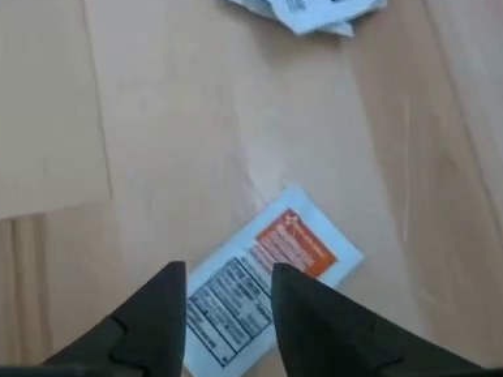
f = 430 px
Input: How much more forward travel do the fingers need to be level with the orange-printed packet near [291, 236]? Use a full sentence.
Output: The along-axis distance from the fingertips to the orange-printed packet near [291, 236] works out to 0.024 metres.
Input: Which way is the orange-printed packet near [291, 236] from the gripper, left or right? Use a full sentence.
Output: To grasp the orange-printed packet near [291, 236], the jaws have to slide right.
